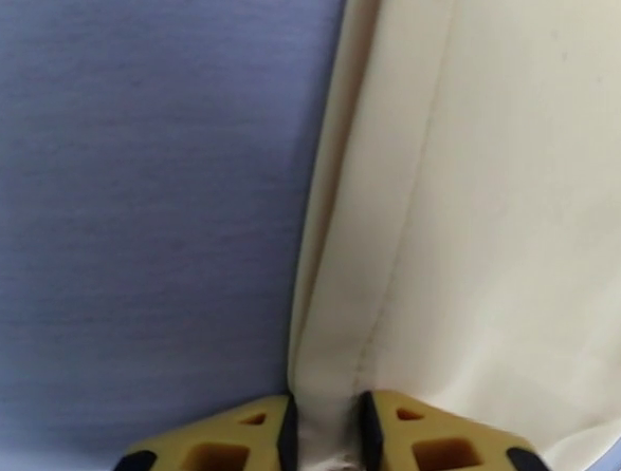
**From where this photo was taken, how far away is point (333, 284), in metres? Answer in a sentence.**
Along the camera's viewing axis, point (333, 284) is 0.079 metres out.

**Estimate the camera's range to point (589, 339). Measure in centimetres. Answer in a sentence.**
The camera sees point (589, 339) at a depth of 13.4 centimetres.

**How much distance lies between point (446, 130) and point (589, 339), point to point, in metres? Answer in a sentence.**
From point (446, 130) to point (589, 339) it is 0.112 metres.

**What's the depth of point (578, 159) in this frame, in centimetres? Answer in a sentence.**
Measured from the camera, point (578, 159) is 9.7 centimetres away.

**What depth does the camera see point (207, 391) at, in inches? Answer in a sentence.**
From where the picture was taken, point (207, 391) is about 3.1 inches away.

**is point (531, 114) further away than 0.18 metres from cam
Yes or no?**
no

